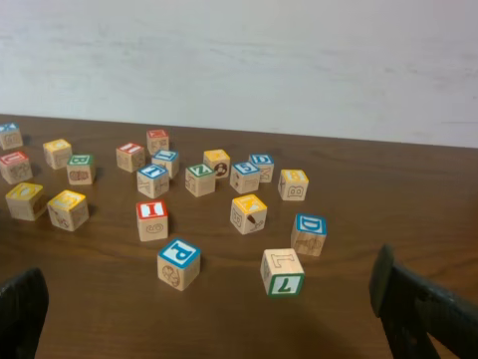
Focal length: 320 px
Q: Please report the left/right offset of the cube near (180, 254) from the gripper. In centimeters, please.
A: 2.5 centimeters to the left, more or less.
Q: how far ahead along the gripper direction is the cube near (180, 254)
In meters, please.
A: Around 0.166 meters forward.
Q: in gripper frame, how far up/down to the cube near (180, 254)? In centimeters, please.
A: It's 11.3 centimeters down in the gripper's frame.
